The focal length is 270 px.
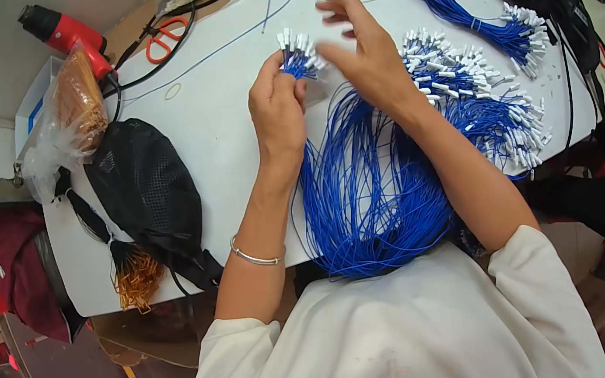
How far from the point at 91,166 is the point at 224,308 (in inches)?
12.11

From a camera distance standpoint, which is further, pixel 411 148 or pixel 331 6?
pixel 411 148

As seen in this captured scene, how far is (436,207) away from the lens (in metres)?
0.294

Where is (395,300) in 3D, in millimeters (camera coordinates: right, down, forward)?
(93, 110, 241)

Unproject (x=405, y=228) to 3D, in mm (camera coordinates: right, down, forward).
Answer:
(125, 47, 308)

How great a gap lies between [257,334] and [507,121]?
1.319 ft

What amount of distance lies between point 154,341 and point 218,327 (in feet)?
2.921

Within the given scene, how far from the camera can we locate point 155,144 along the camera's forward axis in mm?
313

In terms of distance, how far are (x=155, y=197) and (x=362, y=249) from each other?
0.861 feet

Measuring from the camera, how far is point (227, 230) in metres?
0.352

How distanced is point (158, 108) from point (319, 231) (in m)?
0.314

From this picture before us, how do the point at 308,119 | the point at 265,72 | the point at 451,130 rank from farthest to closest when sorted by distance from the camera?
the point at 308,119, the point at 265,72, the point at 451,130

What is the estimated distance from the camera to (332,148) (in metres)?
0.321

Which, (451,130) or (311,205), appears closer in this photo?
(451,130)

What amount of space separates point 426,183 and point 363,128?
101 millimetres

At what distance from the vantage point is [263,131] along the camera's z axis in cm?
24.9

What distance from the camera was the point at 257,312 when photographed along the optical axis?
29.5 centimetres

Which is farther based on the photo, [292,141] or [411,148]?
[411,148]

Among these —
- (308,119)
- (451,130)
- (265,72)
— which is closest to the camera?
(451,130)

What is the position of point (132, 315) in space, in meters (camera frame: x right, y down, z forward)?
(-0.714, 0.528, 0.877)

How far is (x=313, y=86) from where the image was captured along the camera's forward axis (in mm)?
333

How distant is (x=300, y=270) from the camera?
0.572 metres

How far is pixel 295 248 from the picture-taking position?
0.335 meters
